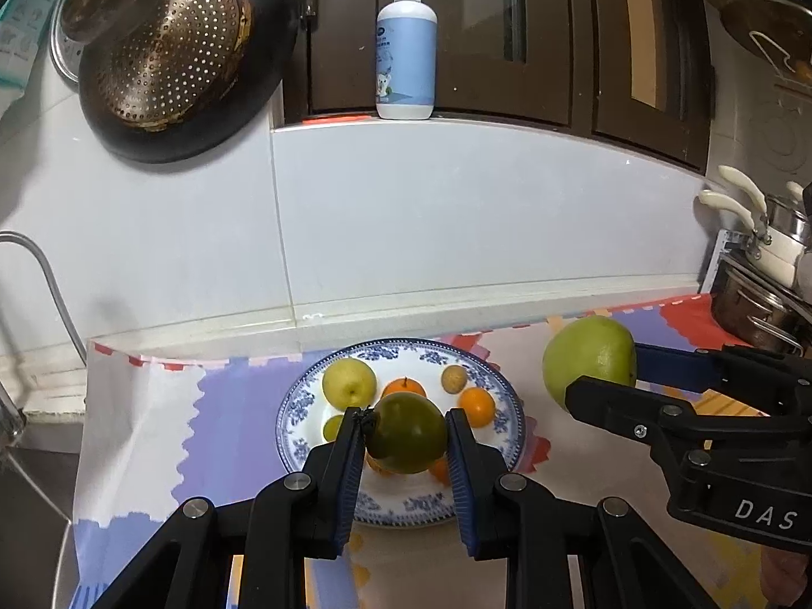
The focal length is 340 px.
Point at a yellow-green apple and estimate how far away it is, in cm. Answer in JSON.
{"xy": [348, 382], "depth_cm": 29.2}
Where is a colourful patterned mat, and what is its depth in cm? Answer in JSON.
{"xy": [146, 426], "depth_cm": 27.9}
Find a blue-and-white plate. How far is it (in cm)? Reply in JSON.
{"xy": [507, 398], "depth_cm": 31.0}
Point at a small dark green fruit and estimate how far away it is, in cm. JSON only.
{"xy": [409, 433], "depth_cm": 10.2}
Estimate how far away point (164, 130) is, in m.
0.20
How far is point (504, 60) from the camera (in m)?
0.31
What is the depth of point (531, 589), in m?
0.04
